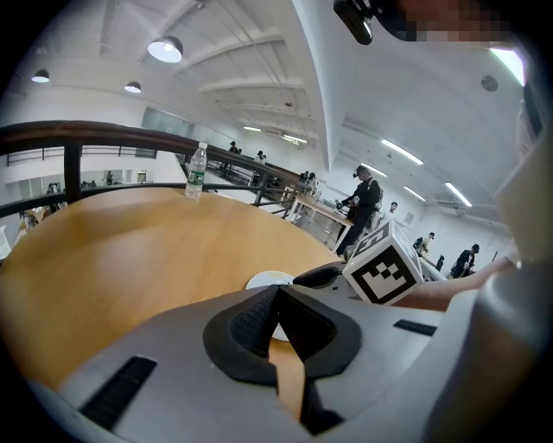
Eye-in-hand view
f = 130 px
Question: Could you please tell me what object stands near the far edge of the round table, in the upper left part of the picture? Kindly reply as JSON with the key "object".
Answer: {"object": "bottle"}

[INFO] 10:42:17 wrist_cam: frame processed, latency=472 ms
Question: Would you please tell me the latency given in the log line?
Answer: 472 ms

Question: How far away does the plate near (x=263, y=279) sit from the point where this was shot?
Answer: 26.2 centimeters.

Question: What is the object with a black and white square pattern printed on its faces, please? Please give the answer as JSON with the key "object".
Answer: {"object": "fiducial marker cube"}

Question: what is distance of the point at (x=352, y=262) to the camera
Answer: 12.4 centimeters.

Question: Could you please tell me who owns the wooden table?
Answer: Sorry, the photo can't show that.

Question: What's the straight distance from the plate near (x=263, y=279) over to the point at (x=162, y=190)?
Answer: 54.7 centimeters.

